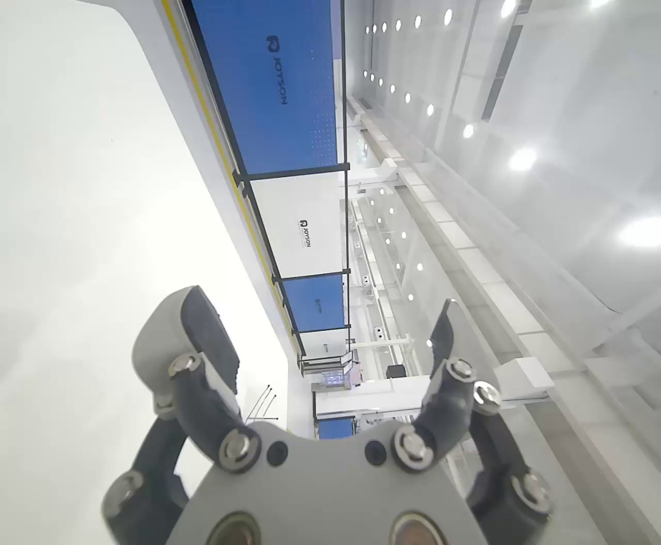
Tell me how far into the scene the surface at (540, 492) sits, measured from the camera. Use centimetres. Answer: 6 cm
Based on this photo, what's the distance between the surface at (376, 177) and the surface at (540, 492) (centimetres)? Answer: 584 cm
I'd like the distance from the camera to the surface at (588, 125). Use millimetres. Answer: 2142 mm
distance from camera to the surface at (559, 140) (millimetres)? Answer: 2391 mm
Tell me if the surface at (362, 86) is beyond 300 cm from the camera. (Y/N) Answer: Y
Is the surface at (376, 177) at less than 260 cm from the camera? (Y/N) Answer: N
